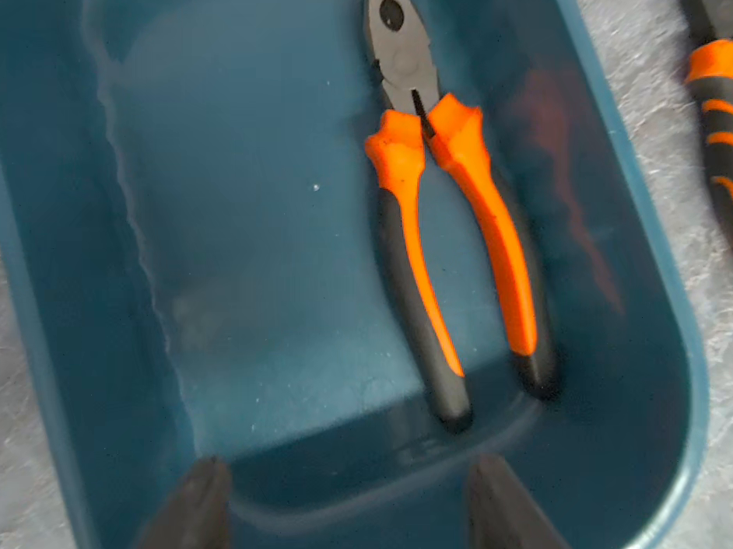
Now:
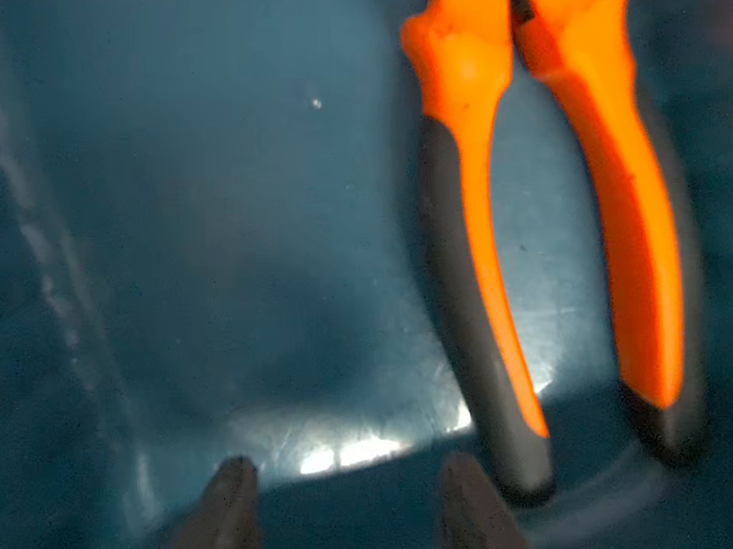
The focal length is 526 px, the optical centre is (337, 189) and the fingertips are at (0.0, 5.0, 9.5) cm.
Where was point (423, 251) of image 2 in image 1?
[383, 273]
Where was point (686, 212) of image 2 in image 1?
[528, 237]
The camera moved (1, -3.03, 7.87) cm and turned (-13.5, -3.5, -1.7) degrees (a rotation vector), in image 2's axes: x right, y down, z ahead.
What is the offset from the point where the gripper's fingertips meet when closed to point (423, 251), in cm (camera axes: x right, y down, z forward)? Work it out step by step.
Same point in image 1: (383, 273)
Lens distortion: small
Corrected for the turn = (383, 273) rotated by (13.5, 3.5, 1.7) degrees = (414, 150)
Disparity in y = 150 - 251 = -101 px
Pixels from centre = 150 - 189 = -39 px
Depth = (focal length × move down - pixels from centre × move ahead) / disparity = (526 × (-3.03) - (-39) × 7.87) / (-101) = (-1593.78 - (-306.93)) / (-101) = -1286.85 / (-101) = 12.7 cm
Right of the camera = (x - centre x) × depth / focal length = (423 - 337) × 12.7 / 526 = 2.1 cm
Down from the camera = (y - centre y) × depth / focal length = (251 - 189) × 12.7 / 526 = 1.5 cm
From the fingertips = (right, down, depth) - fingertips = (2.1, 1.5, 12.7) - (0.0, 5.0, 9.5) = (2.1, -3.5, 3.2) cm
Would the fingertips close on that exact spot? no
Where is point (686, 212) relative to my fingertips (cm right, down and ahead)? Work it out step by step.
Same point in image 1: (528, 237)
Lens distortion: small
Corrected for the turn = (528, 237) rotated by (13.5, 3.5, 1.7) degrees = (567, 118)
Disparity in x = 567 - 686 = -119 px
Pixels from centre = 567 - 337 = 230 px
Depth = (focal length × move right - pixels from centre × move ahead) / disparity = (526 × 1 - 230 × 7.87) / (-119) = (526 - 1810.1) / (-119) = -1284.1 / (-119) = 10.8 cm
Right of the camera = (x - centre x) × depth / focal length = (686 - 337) × 10.8 / 526 = 7.2 cm
Down from the camera = (y - centre y) × depth / focal length = (212 - 189) × 10.8 / 526 = 0.5 cm
From the fingertips = (right, down, depth) - fingertips = (7.2, 0.5, 10.8) - (0.0, 5.0, 9.5) = (7.2, -4.5, 1.3) cm
Would the fingertips close on that exact spot? no
